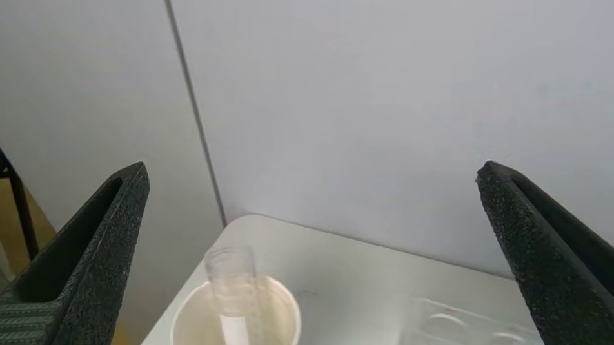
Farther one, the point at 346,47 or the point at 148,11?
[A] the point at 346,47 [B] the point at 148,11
B

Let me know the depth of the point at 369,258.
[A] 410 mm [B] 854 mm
A

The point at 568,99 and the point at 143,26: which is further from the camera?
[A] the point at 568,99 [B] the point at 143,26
B

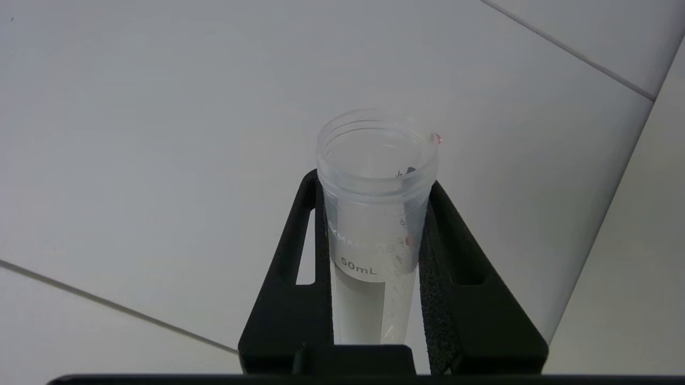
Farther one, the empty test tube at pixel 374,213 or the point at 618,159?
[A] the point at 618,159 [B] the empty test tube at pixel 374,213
A

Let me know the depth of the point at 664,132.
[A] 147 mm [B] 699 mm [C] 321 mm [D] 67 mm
C

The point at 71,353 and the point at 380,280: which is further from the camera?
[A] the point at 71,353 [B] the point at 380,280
A

